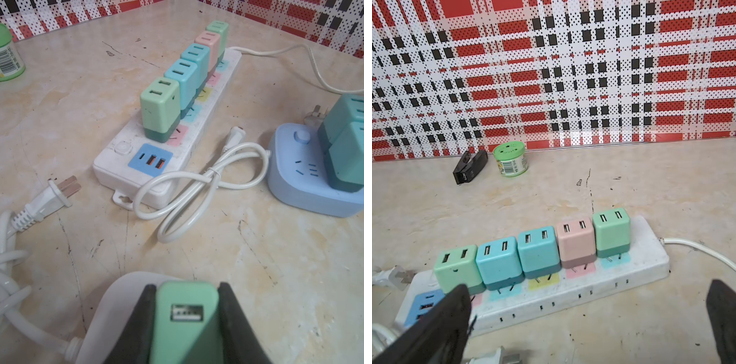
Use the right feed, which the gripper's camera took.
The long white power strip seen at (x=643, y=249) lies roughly 20.8 cm from the fingertips.
